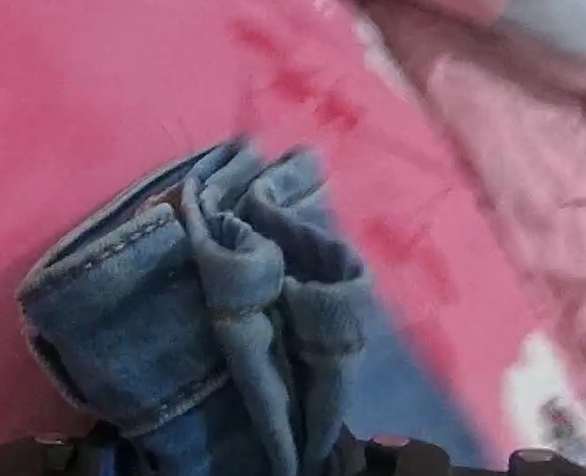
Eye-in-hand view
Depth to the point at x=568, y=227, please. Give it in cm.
approx. 67.0 cm

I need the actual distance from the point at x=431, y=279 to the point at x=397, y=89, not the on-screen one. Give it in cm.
approx. 25.9 cm

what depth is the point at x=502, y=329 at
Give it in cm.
approx. 52.5 cm

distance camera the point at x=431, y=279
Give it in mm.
approx. 442 mm

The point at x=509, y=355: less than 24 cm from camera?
no

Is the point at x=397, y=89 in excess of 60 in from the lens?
no

